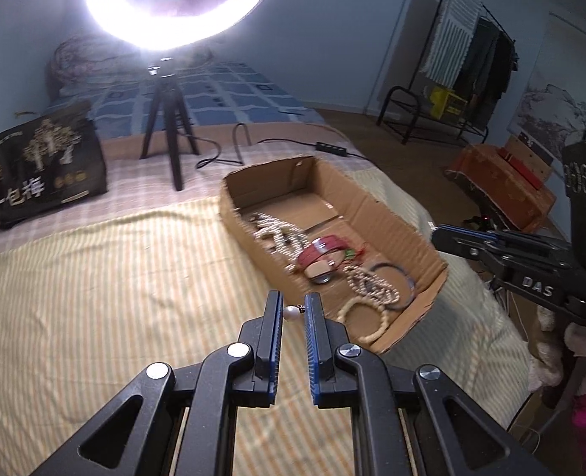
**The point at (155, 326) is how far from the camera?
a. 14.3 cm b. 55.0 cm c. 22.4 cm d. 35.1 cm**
c.

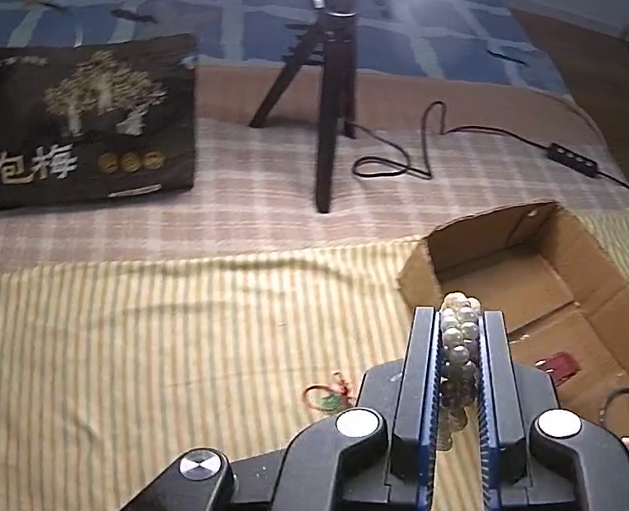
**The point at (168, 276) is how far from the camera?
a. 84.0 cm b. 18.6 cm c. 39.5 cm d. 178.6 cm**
c.

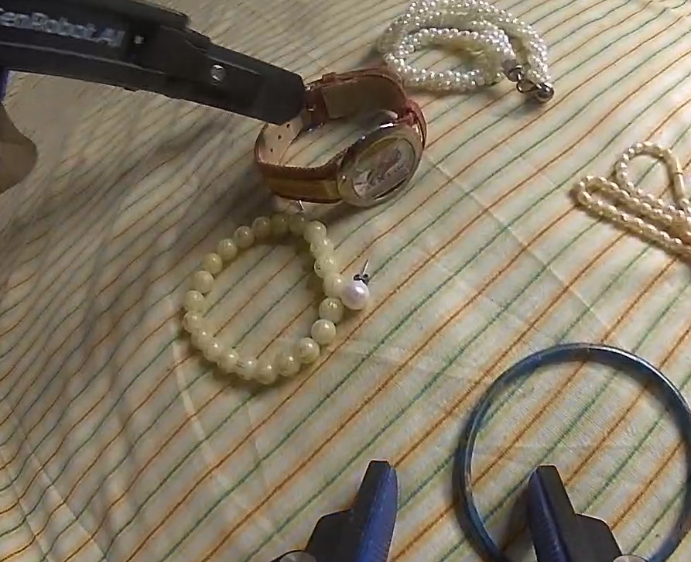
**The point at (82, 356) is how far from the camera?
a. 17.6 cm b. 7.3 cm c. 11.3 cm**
a.

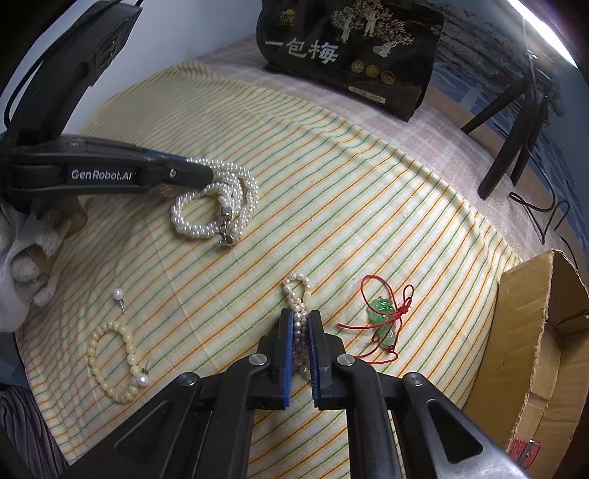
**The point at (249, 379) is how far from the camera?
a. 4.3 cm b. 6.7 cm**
b.

